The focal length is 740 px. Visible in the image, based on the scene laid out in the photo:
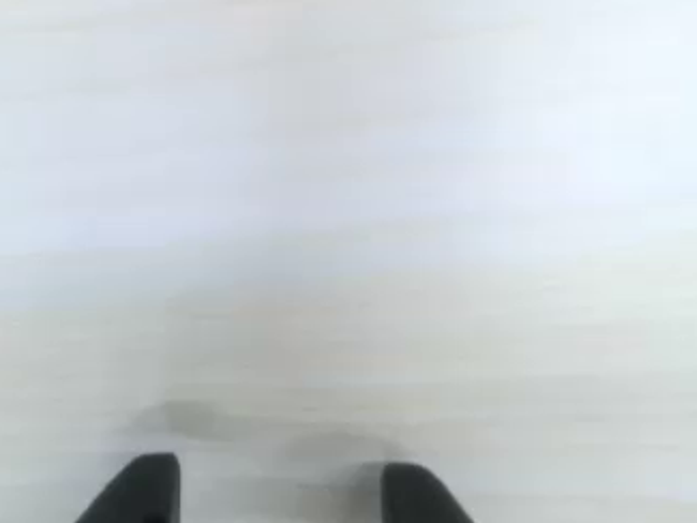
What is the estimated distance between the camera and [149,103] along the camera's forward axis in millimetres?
118

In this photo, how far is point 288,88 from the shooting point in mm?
119

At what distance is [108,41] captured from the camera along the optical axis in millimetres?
118

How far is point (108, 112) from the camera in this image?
4.65 inches

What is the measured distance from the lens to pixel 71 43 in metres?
0.118

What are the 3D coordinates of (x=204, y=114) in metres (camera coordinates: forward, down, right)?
(0.118, -0.024, -0.023)

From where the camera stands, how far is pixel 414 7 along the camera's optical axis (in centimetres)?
11.9

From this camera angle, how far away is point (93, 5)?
4.67 inches

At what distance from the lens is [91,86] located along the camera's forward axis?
118 millimetres

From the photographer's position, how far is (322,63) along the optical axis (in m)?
0.119
